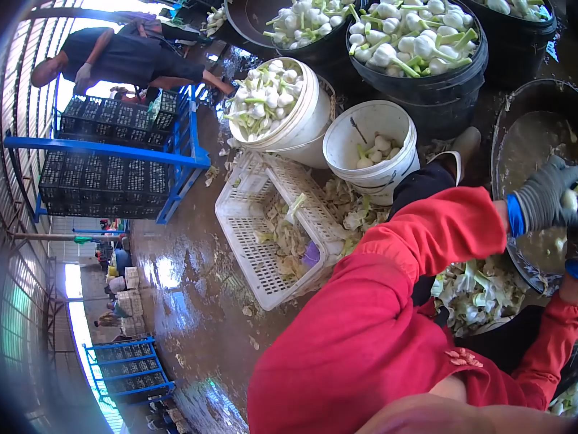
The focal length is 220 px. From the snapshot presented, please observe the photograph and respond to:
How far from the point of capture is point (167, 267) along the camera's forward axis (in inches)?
102.12

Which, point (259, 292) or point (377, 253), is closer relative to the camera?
point (377, 253)

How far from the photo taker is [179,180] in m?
1.833

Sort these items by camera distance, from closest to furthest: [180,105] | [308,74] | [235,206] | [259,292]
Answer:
[308,74]
[259,292]
[235,206]
[180,105]

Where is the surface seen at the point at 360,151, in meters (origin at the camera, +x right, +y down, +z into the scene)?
(0.247, -0.229, 0.722)

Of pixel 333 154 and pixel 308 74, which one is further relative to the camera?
pixel 333 154

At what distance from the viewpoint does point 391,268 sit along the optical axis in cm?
22.7

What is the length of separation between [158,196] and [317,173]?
1.757 metres

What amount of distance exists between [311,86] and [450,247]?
1.773ft

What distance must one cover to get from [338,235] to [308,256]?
0.434ft

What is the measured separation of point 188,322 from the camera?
6.919ft

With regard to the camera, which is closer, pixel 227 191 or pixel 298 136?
pixel 298 136

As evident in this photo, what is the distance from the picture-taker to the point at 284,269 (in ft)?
3.047

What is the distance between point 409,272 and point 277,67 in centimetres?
68.9

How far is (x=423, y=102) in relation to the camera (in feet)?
1.326

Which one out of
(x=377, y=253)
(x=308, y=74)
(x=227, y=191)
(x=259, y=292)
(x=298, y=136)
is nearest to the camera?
(x=377, y=253)

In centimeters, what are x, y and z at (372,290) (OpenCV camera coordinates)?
(7.8, 7.0, 19.3)

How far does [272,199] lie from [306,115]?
2.049 feet

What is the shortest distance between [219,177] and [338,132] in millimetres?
1123

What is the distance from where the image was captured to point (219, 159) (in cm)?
154.9

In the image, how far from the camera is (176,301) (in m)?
2.369

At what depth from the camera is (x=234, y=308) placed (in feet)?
4.634

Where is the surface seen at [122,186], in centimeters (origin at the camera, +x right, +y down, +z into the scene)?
(-155.3, -27.2, 163.4)
